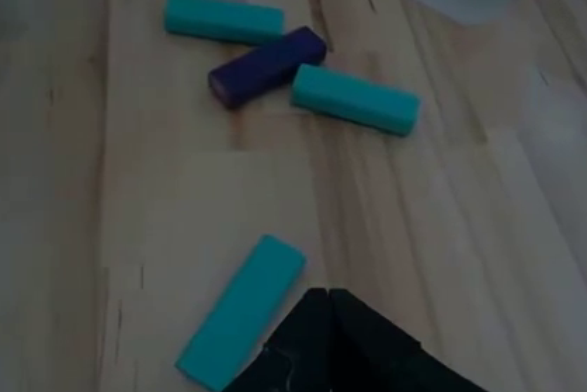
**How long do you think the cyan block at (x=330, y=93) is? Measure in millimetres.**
76mm.

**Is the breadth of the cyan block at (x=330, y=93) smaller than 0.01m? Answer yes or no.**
No.

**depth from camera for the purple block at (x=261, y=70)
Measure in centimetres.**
27.2cm.

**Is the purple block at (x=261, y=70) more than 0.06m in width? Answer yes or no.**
No.

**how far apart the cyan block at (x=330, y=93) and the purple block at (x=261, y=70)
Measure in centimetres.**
4.4cm.

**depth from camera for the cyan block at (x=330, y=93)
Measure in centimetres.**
27.0cm.

